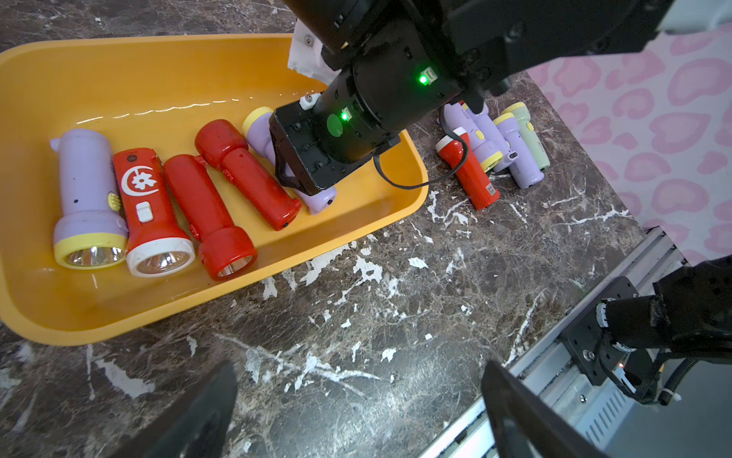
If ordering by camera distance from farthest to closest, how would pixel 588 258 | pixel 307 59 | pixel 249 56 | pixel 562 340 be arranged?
pixel 588 258 > pixel 562 340 > pixel 249 56 > pixel 307 59

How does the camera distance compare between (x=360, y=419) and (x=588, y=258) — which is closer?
(x=360, y=419)

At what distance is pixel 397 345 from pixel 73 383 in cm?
28.1

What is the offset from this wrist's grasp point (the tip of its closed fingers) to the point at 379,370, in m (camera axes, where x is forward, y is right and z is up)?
(0.175, 0.022, -0.090)

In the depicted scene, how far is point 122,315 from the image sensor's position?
21.8cm

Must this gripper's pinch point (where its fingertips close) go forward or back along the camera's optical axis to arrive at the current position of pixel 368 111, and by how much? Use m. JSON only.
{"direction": "forward", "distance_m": 0.069}

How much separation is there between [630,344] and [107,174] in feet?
2.094

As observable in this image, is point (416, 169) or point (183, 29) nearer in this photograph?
point (416, 169)

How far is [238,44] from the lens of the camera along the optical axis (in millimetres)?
282

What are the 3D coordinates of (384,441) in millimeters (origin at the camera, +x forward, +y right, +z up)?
(249, 26, -194)

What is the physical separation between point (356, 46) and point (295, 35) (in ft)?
0.305

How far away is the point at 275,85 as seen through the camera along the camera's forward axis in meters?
0.339

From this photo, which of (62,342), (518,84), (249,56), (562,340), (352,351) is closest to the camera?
(62,342)

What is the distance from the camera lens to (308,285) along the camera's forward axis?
28.0 centimetres

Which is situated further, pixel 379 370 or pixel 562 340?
pixel 562 340

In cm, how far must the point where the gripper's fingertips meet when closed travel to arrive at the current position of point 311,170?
14.3

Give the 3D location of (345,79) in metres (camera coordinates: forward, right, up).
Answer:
(0.166, -0.008, 0.090)

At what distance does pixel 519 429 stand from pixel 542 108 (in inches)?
26.40

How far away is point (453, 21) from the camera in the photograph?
0.109 metres

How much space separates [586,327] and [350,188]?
0.380 metres

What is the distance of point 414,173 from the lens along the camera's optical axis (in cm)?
30.2

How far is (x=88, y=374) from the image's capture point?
0.673 ft

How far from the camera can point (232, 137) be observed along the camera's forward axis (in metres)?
0.266

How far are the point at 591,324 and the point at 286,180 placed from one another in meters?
0.454

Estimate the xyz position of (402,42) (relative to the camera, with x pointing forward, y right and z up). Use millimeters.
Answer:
(132, 23, 89)

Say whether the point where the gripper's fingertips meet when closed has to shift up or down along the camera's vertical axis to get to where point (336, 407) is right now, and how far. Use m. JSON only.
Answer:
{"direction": "down", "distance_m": 0.112}

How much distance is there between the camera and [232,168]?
263 mm
